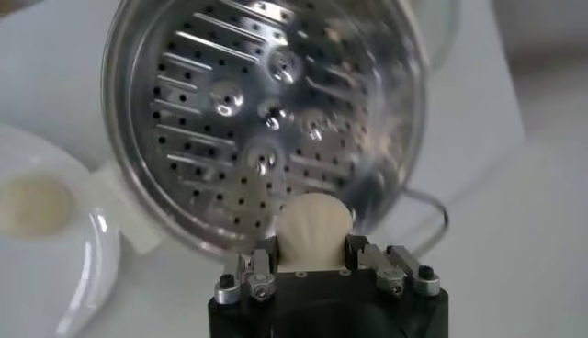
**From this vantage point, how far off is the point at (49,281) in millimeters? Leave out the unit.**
412

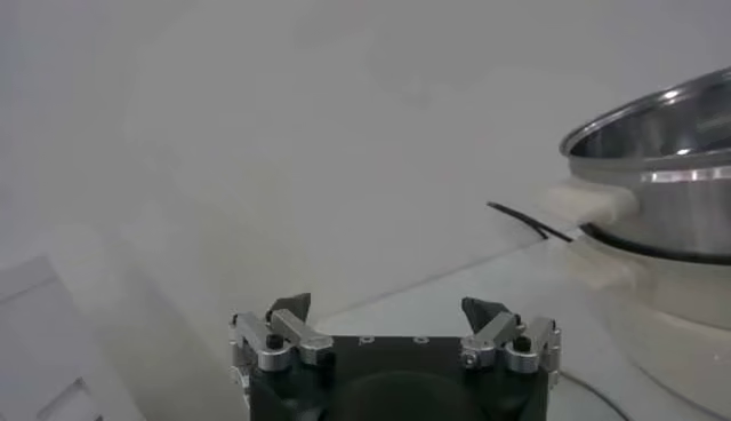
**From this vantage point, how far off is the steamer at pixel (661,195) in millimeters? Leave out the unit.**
252

